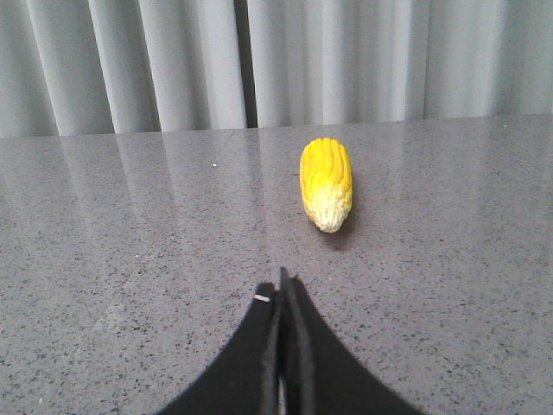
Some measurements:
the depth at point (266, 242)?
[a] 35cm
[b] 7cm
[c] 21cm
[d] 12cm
a
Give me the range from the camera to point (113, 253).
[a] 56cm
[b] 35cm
b
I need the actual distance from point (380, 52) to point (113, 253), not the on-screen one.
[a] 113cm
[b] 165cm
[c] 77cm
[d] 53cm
d
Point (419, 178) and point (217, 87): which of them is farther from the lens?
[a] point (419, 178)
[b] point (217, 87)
b
